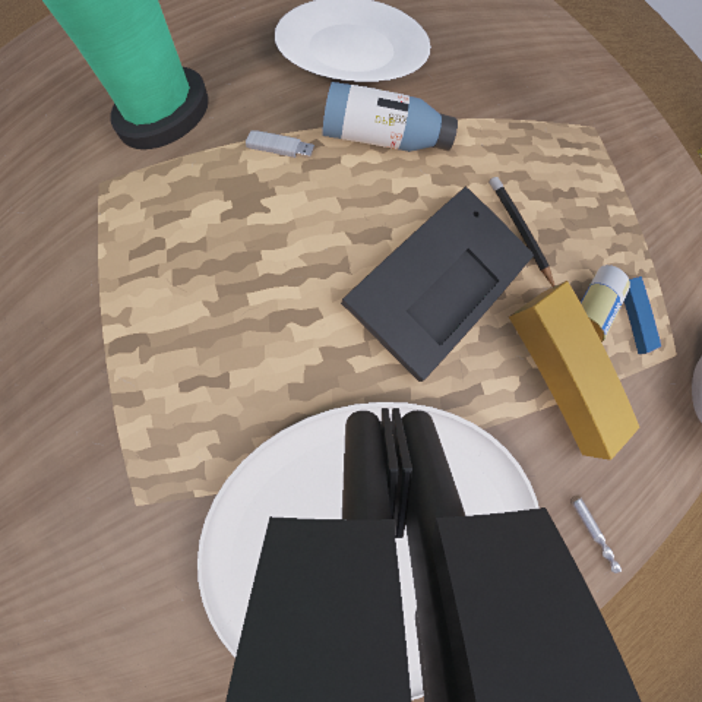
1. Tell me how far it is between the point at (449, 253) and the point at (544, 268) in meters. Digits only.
0.086
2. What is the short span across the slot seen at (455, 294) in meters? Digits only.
0.033
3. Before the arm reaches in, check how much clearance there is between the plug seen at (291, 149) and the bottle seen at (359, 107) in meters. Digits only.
0.010
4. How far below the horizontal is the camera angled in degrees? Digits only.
81
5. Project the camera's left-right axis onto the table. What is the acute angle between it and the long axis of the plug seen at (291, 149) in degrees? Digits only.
15
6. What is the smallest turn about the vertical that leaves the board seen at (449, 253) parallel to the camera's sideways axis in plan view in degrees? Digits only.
45
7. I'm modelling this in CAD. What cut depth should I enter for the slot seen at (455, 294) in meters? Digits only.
0.005
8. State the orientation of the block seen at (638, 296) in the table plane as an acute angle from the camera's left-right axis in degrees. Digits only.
75
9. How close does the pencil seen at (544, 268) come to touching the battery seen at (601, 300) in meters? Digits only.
0.022
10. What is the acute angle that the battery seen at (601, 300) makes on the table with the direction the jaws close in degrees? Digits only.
50
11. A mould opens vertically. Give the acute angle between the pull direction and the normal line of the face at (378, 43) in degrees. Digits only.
0
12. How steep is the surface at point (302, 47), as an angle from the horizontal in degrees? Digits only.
29
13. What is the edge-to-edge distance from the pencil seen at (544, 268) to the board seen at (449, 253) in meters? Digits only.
0.005
